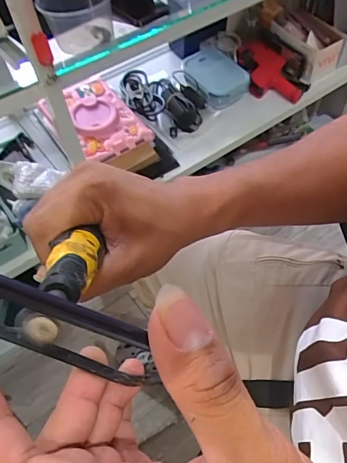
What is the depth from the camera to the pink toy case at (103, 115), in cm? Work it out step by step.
Opposite edges: (38, 102), (152, 145)
True span across the line of sight ≈ 27.3 cm
Apparent span = √((152 − 38)² + (145 − 102)²) = 122 px
Focal length ≈ 400 px
Depth = focal length × true span ÷ apparent span = 400 × 27.3 ÷ 122 = 89.5 cm
